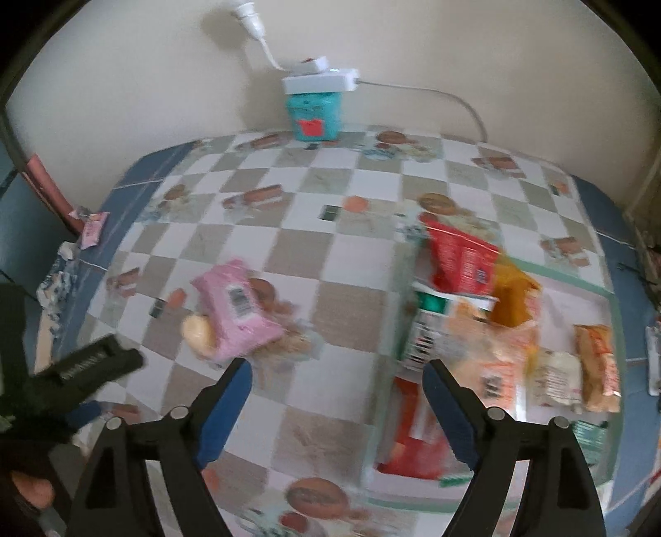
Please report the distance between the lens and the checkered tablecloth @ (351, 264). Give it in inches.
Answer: 10.2 inches.
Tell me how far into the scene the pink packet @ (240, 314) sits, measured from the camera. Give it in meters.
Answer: 0.207 meters.
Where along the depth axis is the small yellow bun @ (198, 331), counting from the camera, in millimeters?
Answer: 204 millimeters.
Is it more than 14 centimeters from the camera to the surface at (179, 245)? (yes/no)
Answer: Yes.
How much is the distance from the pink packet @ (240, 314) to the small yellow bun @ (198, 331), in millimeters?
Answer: 44 millimeters.
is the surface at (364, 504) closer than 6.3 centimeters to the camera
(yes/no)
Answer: No.
